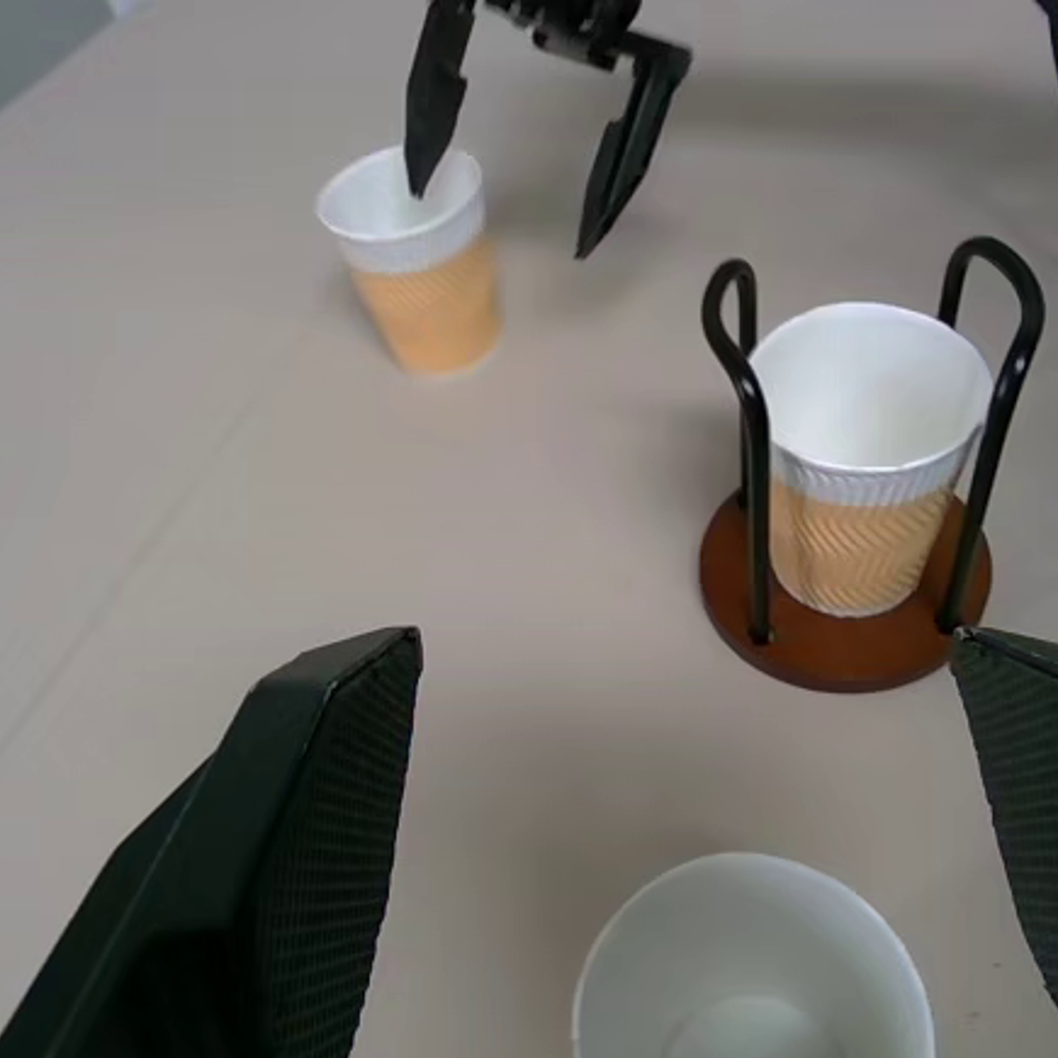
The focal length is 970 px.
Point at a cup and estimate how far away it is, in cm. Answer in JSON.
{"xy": [755, 1027], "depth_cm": 26.9}
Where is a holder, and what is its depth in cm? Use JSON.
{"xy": [813, 650], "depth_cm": 33.7}
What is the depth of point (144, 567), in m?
0.424
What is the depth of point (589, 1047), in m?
0.212
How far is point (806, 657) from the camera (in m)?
0.335
